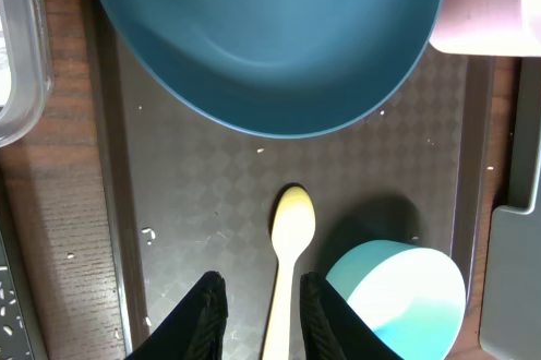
### Which one is closer to the fingertips here, the light blue plastic cup or the brown tray at [196, 176]?
The brown tray

